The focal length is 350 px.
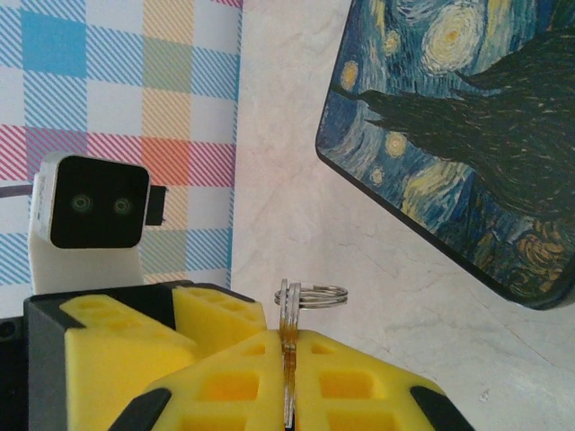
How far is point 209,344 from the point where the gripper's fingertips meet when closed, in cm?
6.0

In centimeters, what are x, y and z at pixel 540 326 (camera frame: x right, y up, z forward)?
(14.9, -6.3, 20.2)

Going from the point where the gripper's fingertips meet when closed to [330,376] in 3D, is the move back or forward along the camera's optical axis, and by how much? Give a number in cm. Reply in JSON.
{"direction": "back", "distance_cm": 2.3}

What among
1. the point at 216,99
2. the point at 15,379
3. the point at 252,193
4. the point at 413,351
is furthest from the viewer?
the point at 216,99

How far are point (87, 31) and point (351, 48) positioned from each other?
553mm

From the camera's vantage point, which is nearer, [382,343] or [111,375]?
[111,375]

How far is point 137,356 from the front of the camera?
3.82 inches

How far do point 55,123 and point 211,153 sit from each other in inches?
10.53

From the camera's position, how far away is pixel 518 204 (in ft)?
0.428

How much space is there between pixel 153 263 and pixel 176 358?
2.076 ft

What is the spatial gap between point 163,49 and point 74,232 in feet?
1.913

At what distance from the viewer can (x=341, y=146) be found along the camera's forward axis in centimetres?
22.9

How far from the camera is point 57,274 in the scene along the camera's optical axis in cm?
16.3

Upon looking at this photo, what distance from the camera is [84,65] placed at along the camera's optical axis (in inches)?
22.97

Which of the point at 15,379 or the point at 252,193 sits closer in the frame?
the point at 15,379

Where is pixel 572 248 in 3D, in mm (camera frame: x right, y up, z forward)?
(95, -10, 115)

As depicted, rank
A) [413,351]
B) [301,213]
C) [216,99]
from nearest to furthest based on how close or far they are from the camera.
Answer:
[413,351], [301,213], [216,99]

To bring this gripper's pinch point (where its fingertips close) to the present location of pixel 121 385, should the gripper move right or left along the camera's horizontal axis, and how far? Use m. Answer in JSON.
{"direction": "left", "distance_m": 0.046}

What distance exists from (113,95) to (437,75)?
59.7 cm

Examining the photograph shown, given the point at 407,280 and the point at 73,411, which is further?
the point at 407,280

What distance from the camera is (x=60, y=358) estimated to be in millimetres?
102

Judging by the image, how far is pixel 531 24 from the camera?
4.97 inches

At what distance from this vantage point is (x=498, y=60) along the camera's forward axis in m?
0.137

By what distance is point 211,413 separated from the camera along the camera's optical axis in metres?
0.057

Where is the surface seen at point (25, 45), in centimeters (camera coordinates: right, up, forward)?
(-40.1, 26.7, 54.5)

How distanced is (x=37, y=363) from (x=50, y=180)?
7.5 centimetres

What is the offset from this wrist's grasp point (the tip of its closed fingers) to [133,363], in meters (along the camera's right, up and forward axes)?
(-0.043, -0.005, 0.004)
